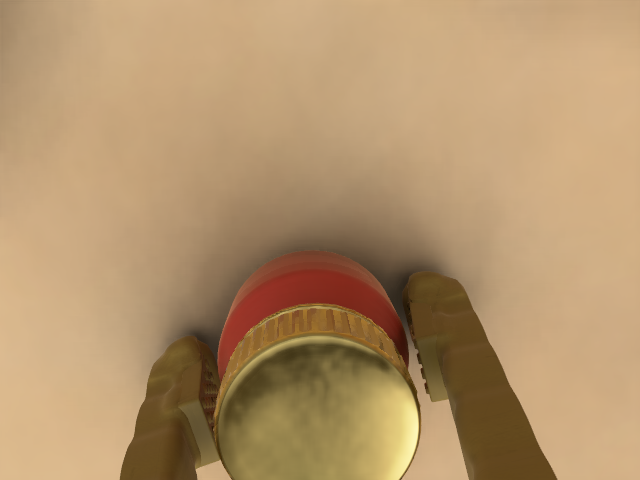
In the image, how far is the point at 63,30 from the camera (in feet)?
0.499

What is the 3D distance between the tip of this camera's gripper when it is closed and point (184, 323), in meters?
0.041

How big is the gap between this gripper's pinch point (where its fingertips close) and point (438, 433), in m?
0.054

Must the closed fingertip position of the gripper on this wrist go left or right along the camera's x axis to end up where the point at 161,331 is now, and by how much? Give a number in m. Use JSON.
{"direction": "left", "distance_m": 0.048}

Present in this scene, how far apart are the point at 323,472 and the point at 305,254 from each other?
0.204 ft

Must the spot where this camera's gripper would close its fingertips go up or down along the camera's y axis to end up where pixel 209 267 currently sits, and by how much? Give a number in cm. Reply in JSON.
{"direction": "up", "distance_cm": 2.4}

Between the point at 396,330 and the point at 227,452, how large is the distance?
0.052 metres

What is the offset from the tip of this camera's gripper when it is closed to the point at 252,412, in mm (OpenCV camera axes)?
(-12, 3, -57)

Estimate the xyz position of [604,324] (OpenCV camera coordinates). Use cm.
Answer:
(9.2, 2.7, 17.7)

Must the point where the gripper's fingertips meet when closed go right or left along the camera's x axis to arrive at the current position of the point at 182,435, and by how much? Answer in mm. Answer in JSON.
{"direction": "left", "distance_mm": 29}

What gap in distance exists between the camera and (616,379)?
0.595ft

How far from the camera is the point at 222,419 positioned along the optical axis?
4.45 inches

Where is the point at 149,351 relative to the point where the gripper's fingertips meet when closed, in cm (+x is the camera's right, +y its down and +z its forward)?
(-5.2, 0.3, 0.2)

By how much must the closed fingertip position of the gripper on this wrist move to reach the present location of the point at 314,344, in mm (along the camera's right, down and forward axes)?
(1, -11, -60)

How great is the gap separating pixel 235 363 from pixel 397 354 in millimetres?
35

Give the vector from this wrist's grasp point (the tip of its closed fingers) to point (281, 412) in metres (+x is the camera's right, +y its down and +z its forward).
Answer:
(-0.006, 0.003, -0.057)

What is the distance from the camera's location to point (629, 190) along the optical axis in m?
0.168

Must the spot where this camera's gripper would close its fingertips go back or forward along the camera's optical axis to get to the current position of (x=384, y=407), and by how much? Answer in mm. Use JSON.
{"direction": "back", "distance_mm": 56}

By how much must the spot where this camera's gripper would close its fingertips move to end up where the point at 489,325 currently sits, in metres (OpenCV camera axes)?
(0.057, -0.005, 0.005)

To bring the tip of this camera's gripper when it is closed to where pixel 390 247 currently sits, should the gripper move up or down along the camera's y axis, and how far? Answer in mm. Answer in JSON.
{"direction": "up", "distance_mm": 30}
